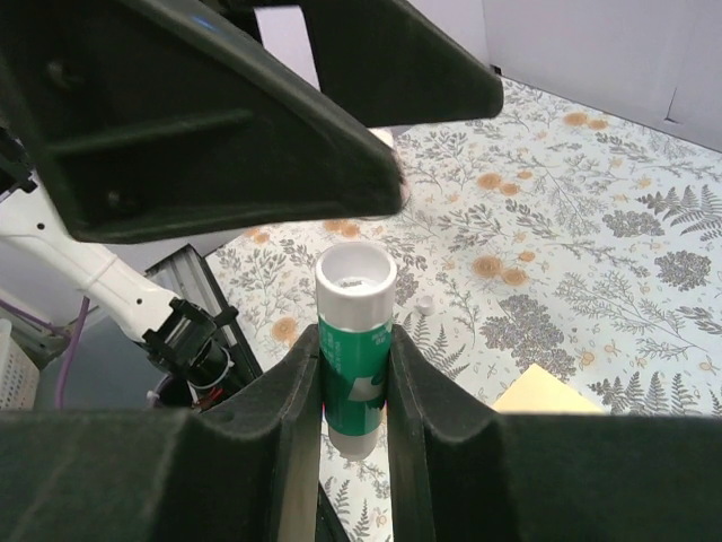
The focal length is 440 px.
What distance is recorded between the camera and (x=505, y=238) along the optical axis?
638 mm

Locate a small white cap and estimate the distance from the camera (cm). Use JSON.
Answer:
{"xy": [425, 304], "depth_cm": 60.3}

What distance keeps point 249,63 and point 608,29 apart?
81.1 centimetres

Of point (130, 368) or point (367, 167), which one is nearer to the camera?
point (367, 167)

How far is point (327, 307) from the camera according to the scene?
10.6 cm

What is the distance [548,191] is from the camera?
673 millimetres

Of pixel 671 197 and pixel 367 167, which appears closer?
pixel 367 167

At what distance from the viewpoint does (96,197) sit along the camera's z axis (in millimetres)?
106

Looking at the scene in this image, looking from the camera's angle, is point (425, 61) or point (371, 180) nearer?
point (371, 180)

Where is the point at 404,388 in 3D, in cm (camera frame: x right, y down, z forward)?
(0.9, 2.4, 9.3)

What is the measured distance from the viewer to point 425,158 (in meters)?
0.811

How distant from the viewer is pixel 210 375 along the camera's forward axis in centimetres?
58.6

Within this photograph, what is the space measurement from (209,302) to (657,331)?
634mm

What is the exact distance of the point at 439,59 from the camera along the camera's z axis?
158 mm

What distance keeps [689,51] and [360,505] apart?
733mm

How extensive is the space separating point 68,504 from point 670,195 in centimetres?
73.6

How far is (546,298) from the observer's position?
557 millimetres

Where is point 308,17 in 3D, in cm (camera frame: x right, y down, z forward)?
(-2.1, -10.2, 17.3)
